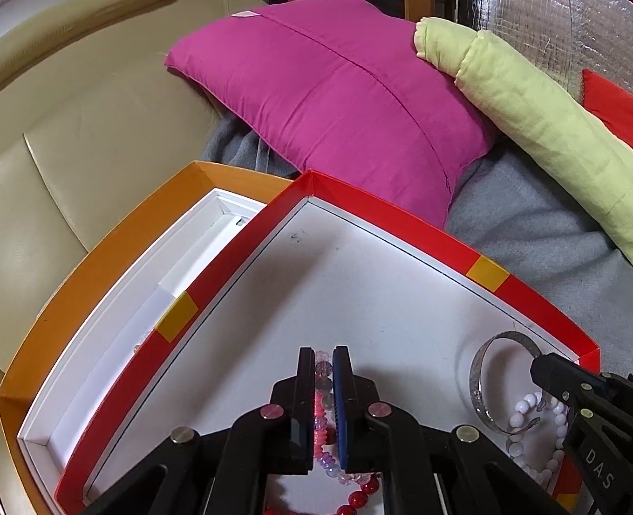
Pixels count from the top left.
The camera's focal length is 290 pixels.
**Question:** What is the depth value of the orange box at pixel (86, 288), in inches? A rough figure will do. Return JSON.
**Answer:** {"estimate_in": 9}

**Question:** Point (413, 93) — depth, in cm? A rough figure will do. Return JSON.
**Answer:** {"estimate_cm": 25}

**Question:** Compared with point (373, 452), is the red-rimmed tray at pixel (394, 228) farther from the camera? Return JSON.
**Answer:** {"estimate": true}

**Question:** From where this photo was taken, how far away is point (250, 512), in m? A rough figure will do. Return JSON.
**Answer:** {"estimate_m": 0.04}

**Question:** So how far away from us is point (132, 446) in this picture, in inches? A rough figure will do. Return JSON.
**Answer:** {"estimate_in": 4}

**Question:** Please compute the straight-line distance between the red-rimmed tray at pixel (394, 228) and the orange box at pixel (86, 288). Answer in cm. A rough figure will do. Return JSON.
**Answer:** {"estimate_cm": 29}

